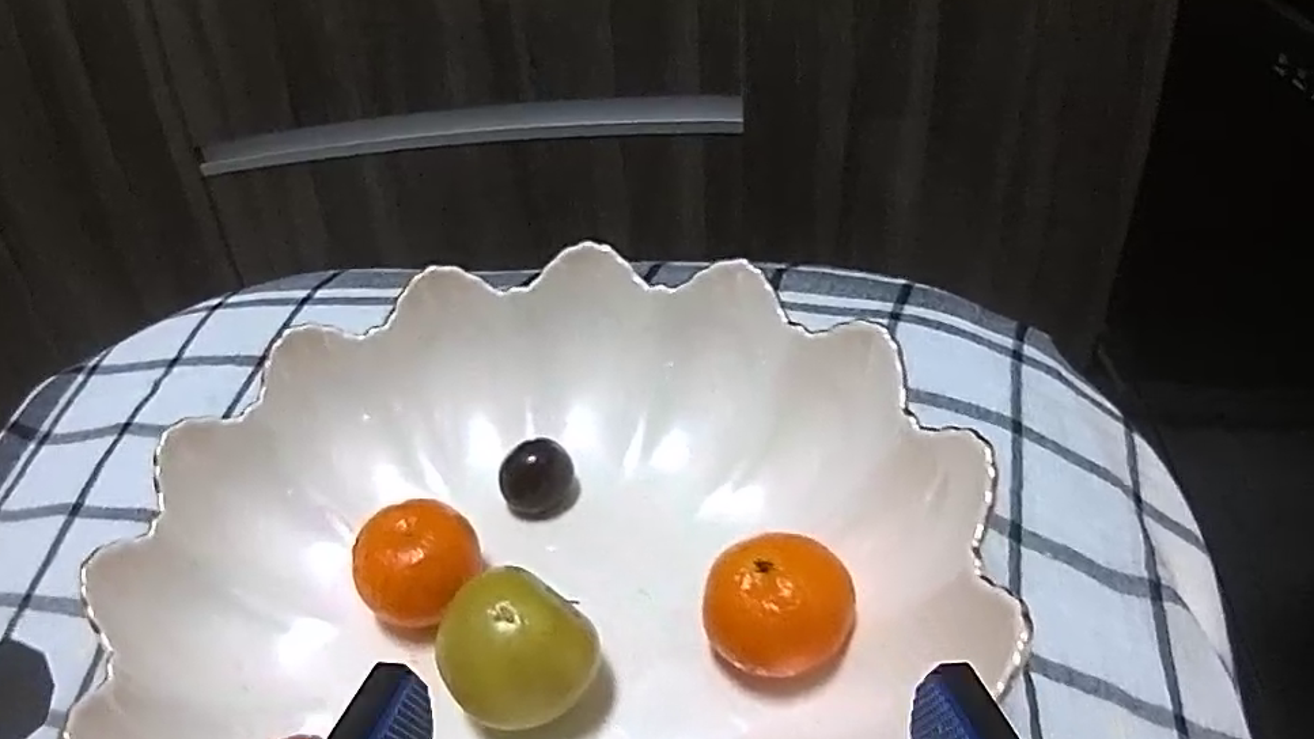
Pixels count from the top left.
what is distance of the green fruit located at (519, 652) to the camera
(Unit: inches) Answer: 8.7in.
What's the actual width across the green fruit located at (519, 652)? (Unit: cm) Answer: 4.5cm.
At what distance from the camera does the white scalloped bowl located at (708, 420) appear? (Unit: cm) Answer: 31.4cm.
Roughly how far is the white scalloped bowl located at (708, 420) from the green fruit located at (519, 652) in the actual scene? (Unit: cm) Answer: 12.6cm.
